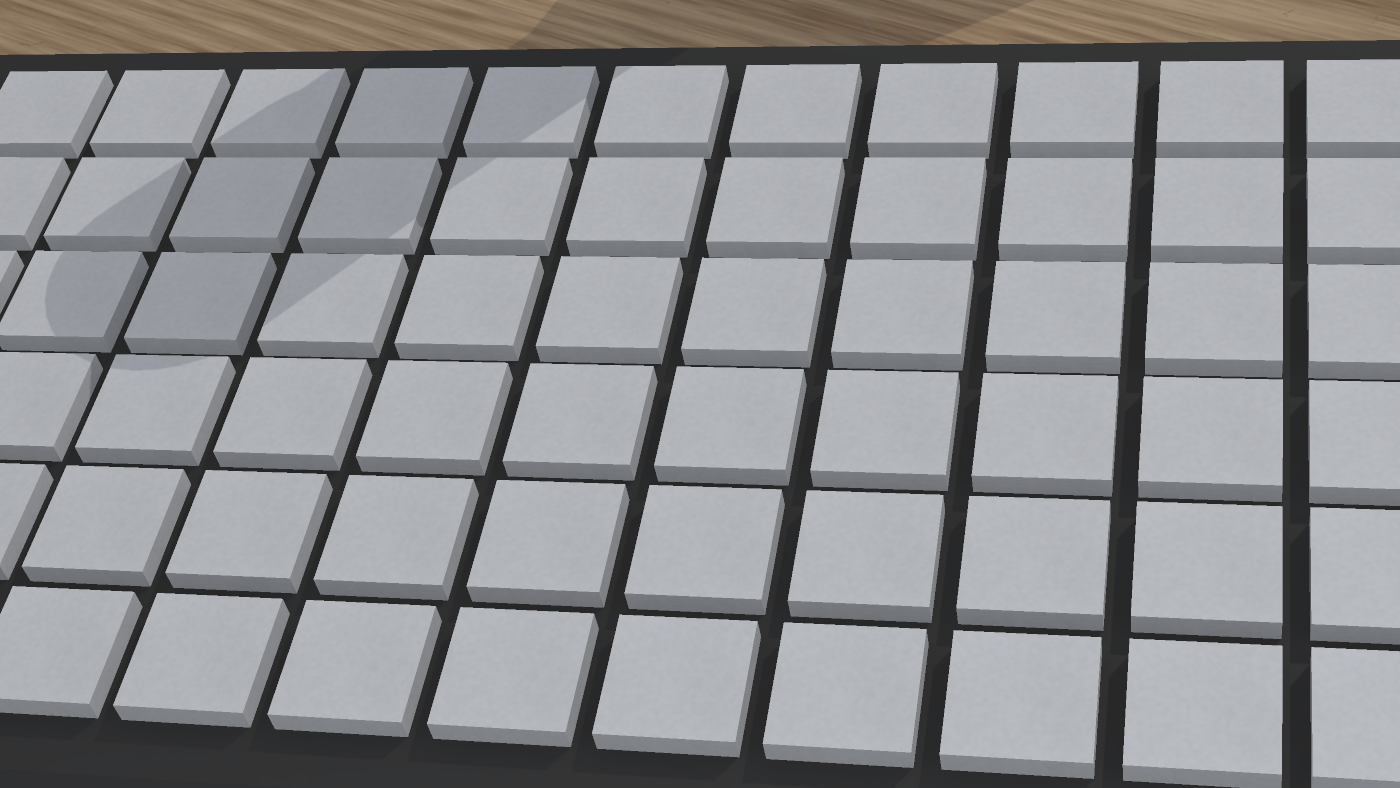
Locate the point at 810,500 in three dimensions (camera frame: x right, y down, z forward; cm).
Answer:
(1.3, 1.2, 26.6)

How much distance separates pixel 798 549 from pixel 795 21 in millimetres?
118

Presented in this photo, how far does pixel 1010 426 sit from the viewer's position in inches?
10.57

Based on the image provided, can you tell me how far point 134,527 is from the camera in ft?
0.92

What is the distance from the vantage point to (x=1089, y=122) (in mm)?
301

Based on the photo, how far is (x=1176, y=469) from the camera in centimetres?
26.0

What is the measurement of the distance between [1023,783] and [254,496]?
0.10 metres

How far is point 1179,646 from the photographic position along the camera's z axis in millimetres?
244

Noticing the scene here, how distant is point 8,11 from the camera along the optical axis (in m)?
0.39

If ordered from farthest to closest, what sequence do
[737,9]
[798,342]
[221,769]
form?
1. [737,9]
2. [798,342]
3. [221,769]

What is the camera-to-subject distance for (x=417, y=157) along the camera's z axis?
31.7cm

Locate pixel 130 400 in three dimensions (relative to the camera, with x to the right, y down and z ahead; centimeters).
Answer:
(-7.3, 0.1, 29.4)

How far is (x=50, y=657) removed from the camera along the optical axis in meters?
0.27

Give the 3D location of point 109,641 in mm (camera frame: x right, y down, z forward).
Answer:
(-69, 29, 268)

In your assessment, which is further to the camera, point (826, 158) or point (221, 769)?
point (826, 158)

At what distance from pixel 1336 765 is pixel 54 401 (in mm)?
166

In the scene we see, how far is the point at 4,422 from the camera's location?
0.29 metres

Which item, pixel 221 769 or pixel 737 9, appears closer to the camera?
pixel 221 769

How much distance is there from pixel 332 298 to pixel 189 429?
0.087ft

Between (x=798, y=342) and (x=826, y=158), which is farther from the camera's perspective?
(x=826, y=158)

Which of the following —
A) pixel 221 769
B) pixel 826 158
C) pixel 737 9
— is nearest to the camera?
pixel 221 769

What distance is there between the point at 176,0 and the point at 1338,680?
0.754 feet

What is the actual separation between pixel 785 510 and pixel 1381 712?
72 millimetres
